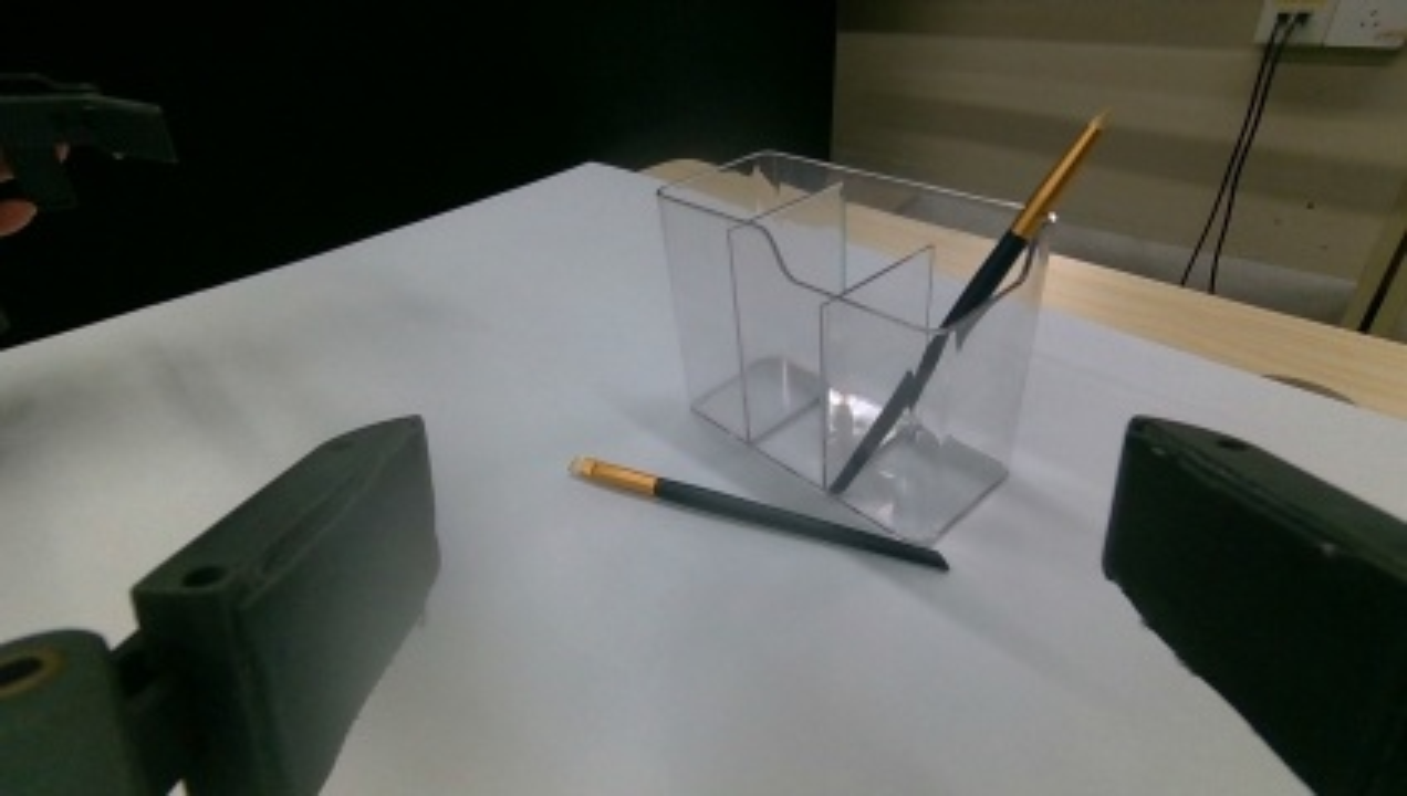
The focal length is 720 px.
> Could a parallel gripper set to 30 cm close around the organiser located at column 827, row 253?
yes
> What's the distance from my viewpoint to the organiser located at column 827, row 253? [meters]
about 0.280 m
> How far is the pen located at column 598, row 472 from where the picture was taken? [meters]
about 0.287 m
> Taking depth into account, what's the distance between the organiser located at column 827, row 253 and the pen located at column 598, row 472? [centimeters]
about 12.4 cm
